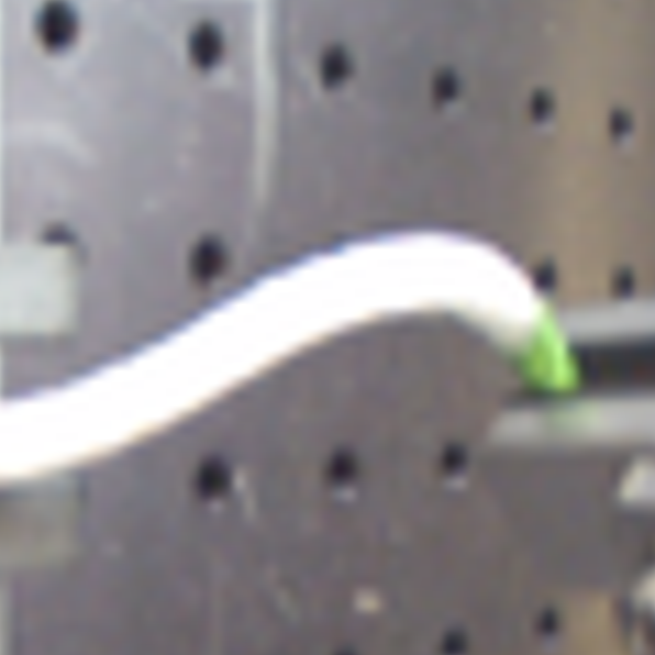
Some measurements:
**Question:** Can you tell how far point column 61, row 571 is from the camera? In centimetres, please.
**Answer:** 15.8 centimetres

**Question:** Can you tell how far point column 460, row 194 is from the camera? In centimetres, please.
**Answer:** 20.8 centimetres

**Question:** Can you tell how far point column 271, row 527 is from the camera? In centimetres, please.
**Answer:** 18.1 centimetres

**Question:** Can you tell how far point column 61, row 427 is from the camera? In centimetres, please.
**Answer:** 11.8 centimetres

**Question:** Can you tell how far point column 449, row 160 is from the camera? In centimetres, please.
**Answer:** 20.7 centimetres

**Question:** Can you tell how far point column 83, row 571 is from the camera? In centimetres, please.
**Answer:** 16.0 centimetres

